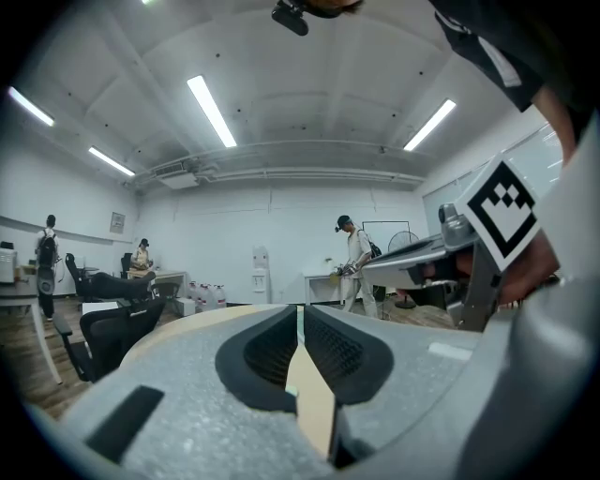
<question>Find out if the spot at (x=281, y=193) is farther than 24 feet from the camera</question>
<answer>no</answer>
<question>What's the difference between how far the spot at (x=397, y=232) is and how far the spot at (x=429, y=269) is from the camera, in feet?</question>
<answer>about 8.9 feet</answer>
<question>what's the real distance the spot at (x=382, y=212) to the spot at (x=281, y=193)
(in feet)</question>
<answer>about 8.2 feet</answer>
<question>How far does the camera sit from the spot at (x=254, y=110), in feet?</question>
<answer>about 6.7 feet</answer>
